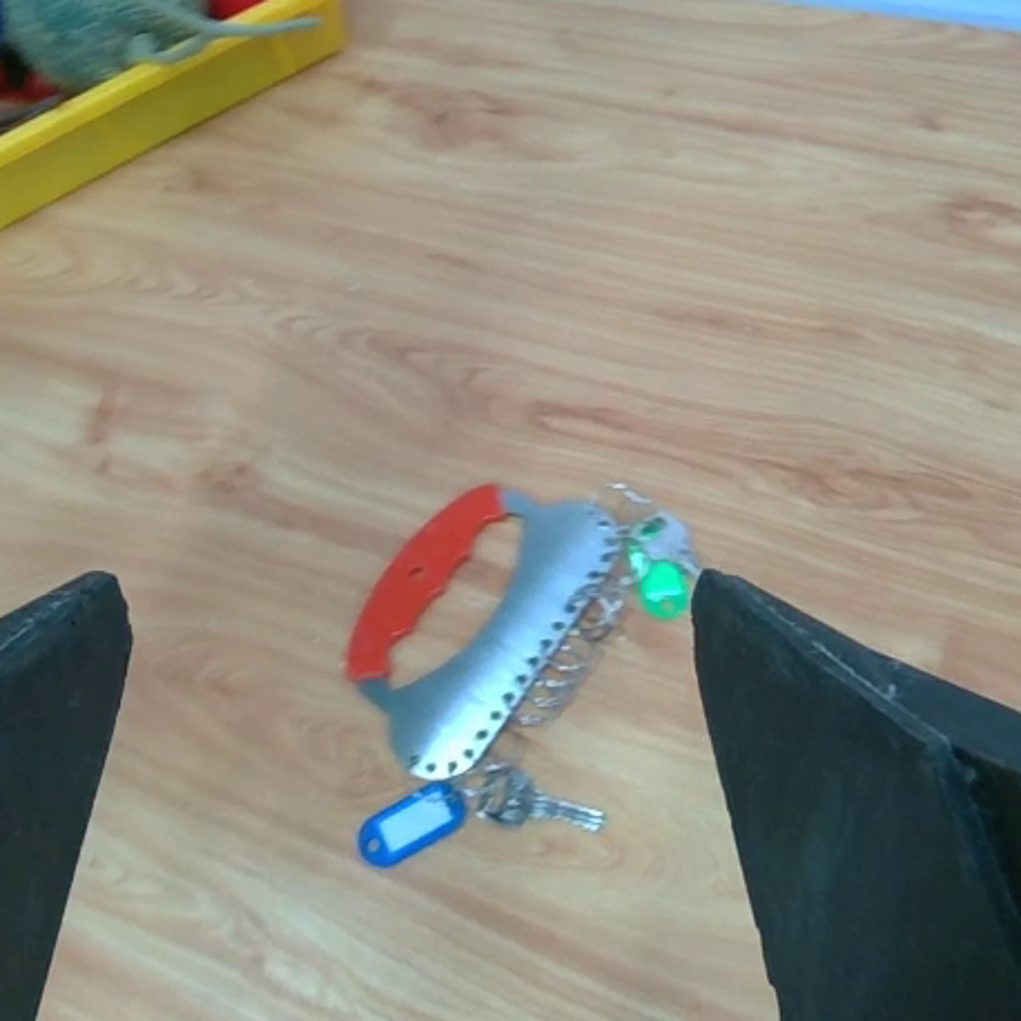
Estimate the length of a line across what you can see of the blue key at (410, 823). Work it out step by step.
True span ≈ 4.9 cm
Edge pixels: (360, 852), (461, 796)
Apparent span = √((461 − 360)² + (852 − 796)²) = 115 px
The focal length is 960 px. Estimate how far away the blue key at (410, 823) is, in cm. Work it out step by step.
Depth = focal length × true span ÷ apparent span = 960 × 4.9 ÷ 115 = 40.9 cm
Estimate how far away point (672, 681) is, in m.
0.422
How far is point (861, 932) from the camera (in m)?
0.092
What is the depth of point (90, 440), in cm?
52.8
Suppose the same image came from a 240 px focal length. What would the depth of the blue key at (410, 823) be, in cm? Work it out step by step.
Depth = focal length × true span ÷ apparent span = 240 × 4.9 ÷ 115 = 10.2 cm
